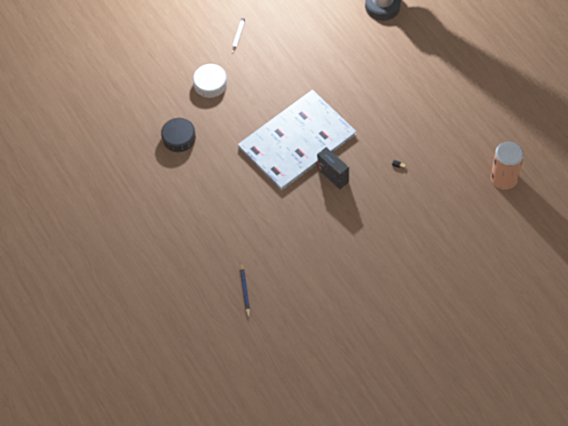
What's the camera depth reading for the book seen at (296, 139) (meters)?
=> 3.30
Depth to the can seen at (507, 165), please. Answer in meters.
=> 3.13
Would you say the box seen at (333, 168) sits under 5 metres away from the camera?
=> yep
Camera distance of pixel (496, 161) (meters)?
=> 3.15
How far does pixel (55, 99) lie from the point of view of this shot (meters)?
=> 3.41
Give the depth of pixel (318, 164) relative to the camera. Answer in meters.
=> 3.25
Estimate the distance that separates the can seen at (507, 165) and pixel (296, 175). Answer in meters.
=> 0.51
